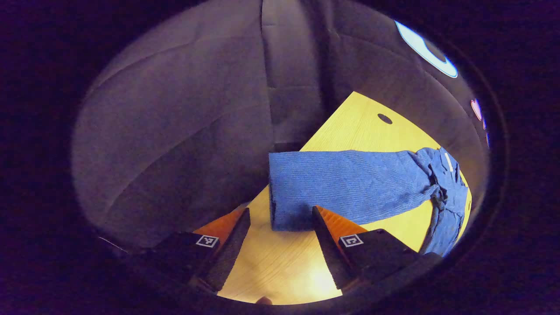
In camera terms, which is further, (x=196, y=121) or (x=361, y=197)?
(x=196, y=121)

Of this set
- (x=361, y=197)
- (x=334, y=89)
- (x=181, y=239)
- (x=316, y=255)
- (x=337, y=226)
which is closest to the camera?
(x=181, y=239)

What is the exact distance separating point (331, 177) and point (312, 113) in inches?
20.32

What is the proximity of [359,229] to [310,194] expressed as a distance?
10.2 cm

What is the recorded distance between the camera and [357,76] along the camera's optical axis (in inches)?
13.97

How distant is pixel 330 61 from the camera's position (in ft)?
1.181

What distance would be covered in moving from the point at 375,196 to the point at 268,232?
0.170 meters

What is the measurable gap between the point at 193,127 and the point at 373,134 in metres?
0.505

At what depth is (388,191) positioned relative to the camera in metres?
0.182

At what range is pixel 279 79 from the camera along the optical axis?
0.460 metres

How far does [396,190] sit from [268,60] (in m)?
0.573

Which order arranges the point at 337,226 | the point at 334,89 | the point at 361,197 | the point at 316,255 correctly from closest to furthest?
the point at 337,226 → the point at 316,255 → the point at 361,197 → the point at 334,89

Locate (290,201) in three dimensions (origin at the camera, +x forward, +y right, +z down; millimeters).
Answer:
(178, 13, 61)

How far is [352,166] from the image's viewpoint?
214 mm

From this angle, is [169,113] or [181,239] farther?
[169,113]

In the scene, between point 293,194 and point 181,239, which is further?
point 293,194

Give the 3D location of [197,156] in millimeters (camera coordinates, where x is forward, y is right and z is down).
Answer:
(410, -279, -18)

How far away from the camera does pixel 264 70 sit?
41.2 cm

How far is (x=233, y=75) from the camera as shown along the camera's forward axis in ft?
1.160

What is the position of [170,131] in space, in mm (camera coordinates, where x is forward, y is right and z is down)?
(313, -328, -104)

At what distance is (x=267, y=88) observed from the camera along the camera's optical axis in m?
0.484

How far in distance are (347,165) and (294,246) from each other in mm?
164

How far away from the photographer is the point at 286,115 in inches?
24.96
